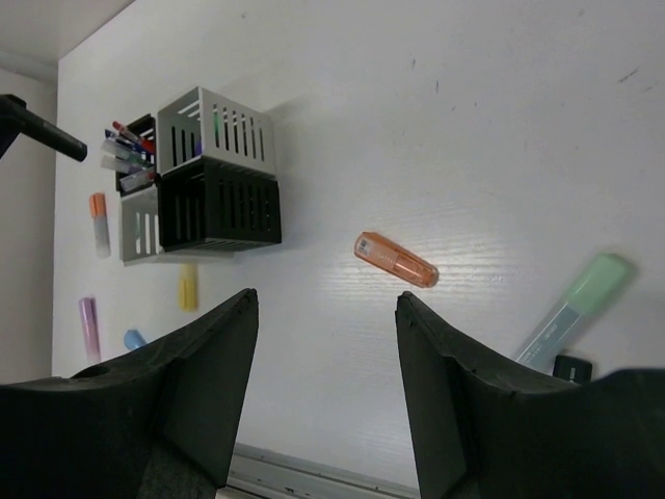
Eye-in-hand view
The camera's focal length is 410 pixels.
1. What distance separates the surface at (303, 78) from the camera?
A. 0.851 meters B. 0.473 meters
B. 0.473 meters
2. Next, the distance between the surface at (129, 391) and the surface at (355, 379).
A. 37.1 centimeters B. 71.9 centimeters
A. 37.1 centimeters
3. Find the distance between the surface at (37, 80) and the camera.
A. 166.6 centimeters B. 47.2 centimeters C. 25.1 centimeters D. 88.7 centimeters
D. 88.7 centimeters
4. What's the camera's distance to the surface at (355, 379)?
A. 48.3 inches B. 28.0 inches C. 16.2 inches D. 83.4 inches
C. 16.2 inches
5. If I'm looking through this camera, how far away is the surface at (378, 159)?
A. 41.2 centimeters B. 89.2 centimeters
A. 41.2 centimeters
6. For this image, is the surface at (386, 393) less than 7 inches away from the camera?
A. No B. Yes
A. No
